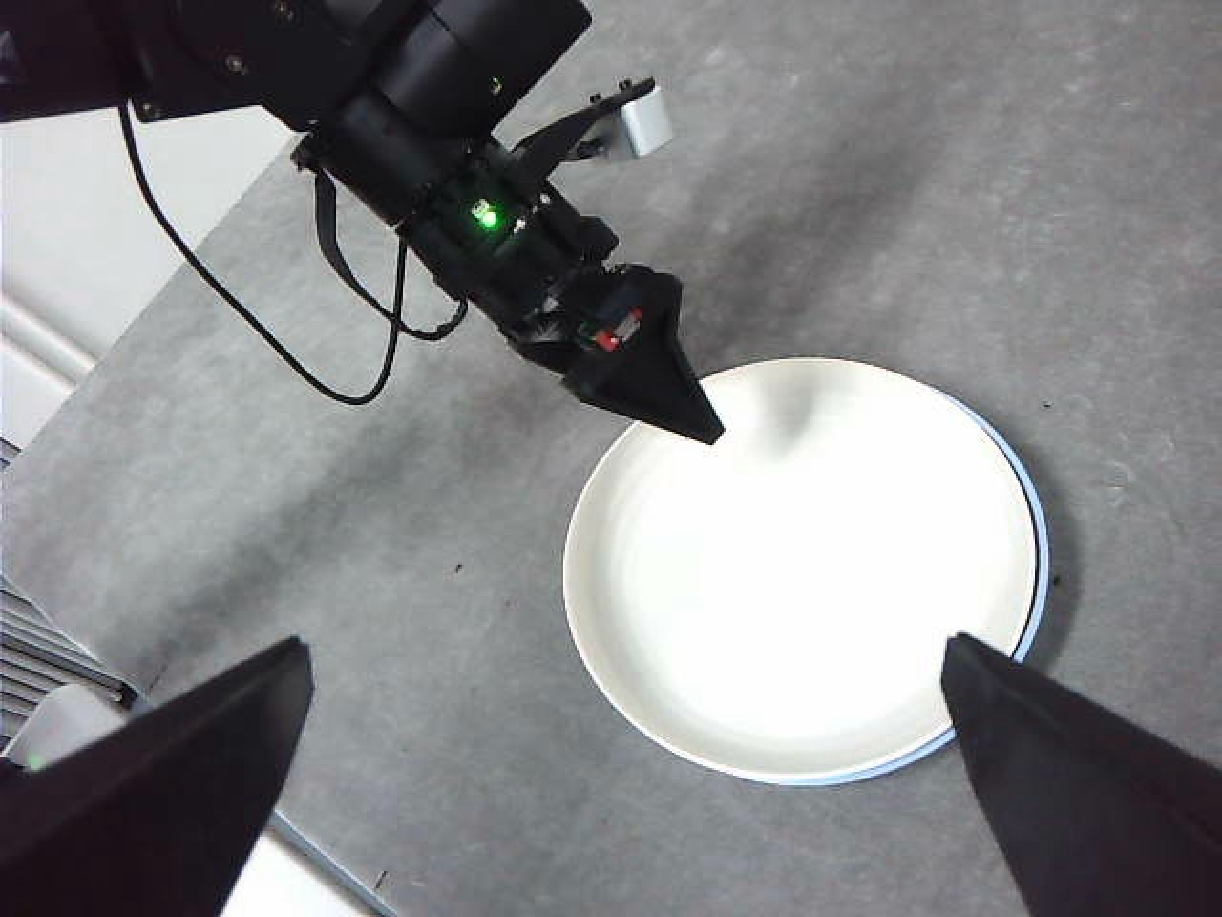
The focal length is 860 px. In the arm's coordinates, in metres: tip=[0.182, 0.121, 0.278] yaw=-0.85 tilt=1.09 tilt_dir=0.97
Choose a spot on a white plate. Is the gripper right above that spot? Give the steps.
White plate: at (802, 575)
Spot straight below the gripper: below the picture
Offset right in the picture ≈ -0.023 m
Offset up in the picture ≈ 0.148 m
Picture right, in the arm's axes = (cos(yaw), sin(yaw)) = (cos(-0.85), sin(-0.85)) = (0.660, -0.751)
Picture up, in the arm's axes = (-sin(yaw), cos(yaw)) = (0.751, 0.660)
Move = offset right × picture right + offset up × picture up = -0.023 × (0.660, -0.751) + 0.148 × (0.751, 0.660) = (0.096, 0.115) m
Target = tip + move = (0.182, 0.121) + (0.096, 0.115) = (0.278, 0.236) m
Distance to move = √(0.096² + 0.115²) = 0.150 m
Lined up (within 0.02 m)? 0.150 ≥ 0.02, so no
